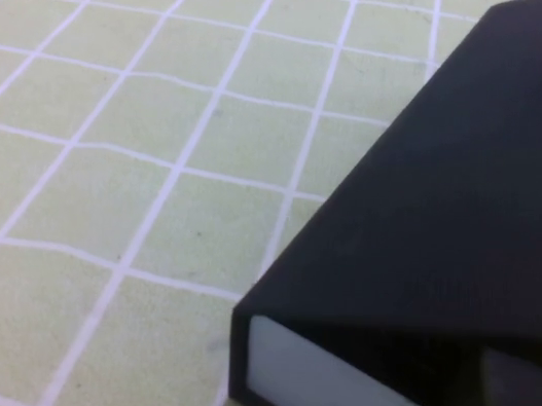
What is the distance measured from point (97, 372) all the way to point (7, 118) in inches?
4.41

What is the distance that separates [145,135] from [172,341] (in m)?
0.09

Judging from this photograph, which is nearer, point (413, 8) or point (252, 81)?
point (252, 81)

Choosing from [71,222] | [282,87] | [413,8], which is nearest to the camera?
[71,222]

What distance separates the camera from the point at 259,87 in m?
0.25

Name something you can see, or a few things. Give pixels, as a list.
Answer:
- case (462, 189)

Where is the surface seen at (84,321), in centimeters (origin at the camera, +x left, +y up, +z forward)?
(5.0, -3.2, 16.7)

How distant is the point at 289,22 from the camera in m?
0.28

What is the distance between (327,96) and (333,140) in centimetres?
2.7

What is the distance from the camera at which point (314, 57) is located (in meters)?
0.27

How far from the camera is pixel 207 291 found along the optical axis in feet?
0.58

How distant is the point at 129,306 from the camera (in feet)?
0.56

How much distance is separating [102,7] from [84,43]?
30 mm

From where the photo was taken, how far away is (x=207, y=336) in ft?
0.55

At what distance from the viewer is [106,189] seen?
202 mm

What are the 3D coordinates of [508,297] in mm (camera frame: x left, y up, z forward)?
(-34, -14, 91)

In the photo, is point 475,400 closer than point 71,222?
Yes

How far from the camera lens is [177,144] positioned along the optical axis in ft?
0.72
